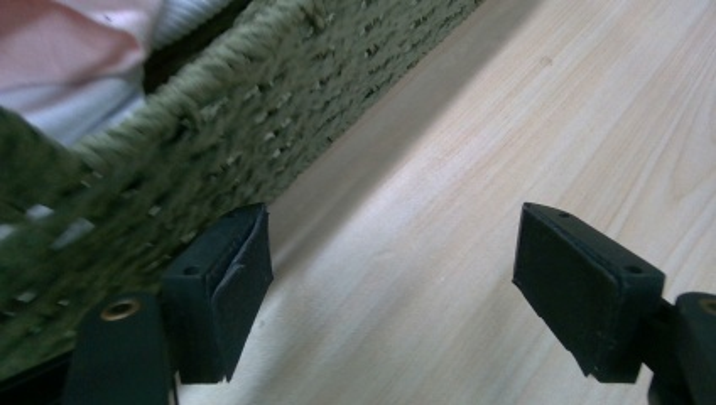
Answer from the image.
Find which of the point at (419, 321) and the pink cloth lies farther from the camera.
Answer: point at (419, 321)
